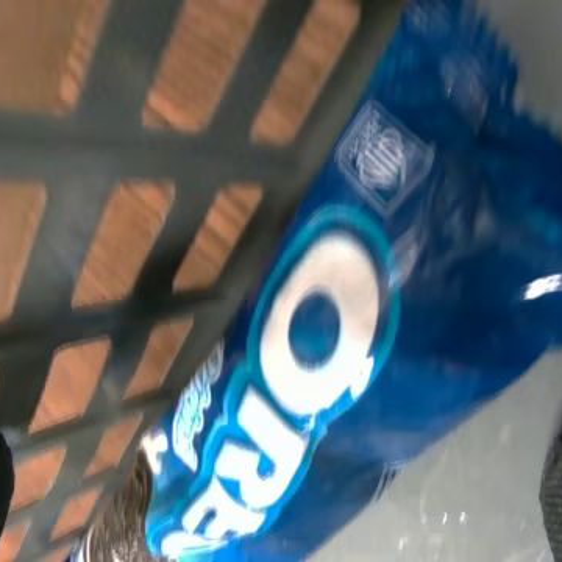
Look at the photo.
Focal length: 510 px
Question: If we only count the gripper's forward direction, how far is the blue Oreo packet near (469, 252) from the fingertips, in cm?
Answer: 0.8 centimeters.

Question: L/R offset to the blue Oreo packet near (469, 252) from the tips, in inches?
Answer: 1.3 inches to the right.

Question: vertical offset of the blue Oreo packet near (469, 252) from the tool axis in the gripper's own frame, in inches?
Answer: 1.6 inches up.

